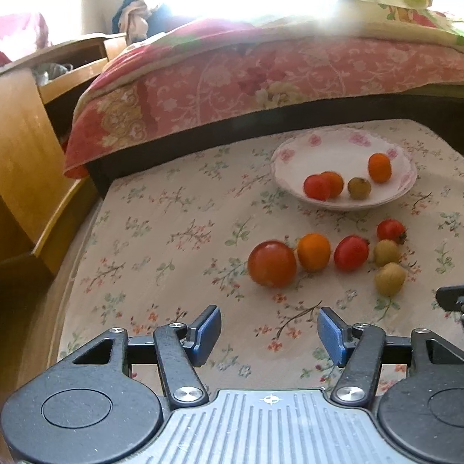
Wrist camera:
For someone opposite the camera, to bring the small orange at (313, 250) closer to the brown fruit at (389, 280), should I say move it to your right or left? left
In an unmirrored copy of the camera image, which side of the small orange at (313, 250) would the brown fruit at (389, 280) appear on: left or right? right
